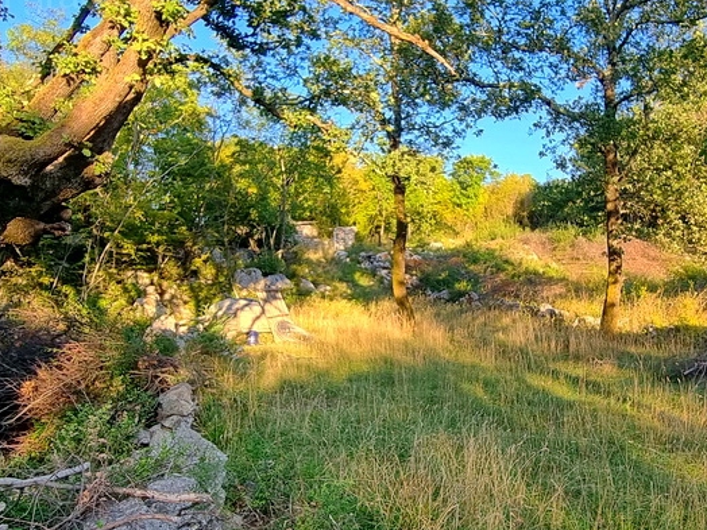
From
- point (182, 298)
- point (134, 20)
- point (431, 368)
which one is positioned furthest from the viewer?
point (182, 298)

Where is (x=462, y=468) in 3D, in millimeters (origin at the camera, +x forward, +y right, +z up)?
(4605, 987, -1707)

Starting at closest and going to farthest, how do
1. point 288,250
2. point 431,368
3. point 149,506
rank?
point 149,506 → point 431,368 → point 288,250

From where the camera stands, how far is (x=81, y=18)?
6.47 m

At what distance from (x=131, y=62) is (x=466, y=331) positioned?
28.2ft

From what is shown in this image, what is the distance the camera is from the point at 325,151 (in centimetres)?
638

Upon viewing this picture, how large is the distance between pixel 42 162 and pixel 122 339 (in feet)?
9.17

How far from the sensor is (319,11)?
9.85 meters

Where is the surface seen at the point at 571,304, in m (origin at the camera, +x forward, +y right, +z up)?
(13.83, 5.89, -1.03)

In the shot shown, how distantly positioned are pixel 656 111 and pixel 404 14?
5.29m

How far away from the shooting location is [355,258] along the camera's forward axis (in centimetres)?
2207

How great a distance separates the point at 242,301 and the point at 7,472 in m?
7.95

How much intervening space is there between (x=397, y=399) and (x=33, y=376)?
3.77m

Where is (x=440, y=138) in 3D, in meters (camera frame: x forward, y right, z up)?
(11.94, 2.08, 2.73)

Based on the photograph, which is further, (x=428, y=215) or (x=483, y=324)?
(x=428, y=215)

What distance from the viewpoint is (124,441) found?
16.4ft

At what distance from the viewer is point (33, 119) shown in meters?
5.41

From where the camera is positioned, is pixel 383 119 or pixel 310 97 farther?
pixel 383 119

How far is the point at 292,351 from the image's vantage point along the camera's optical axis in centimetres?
1004

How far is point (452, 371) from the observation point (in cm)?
860

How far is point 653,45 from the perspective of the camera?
9229mm

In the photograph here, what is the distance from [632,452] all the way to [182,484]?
4007mm

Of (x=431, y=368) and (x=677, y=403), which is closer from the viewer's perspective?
(x=677, y=403)
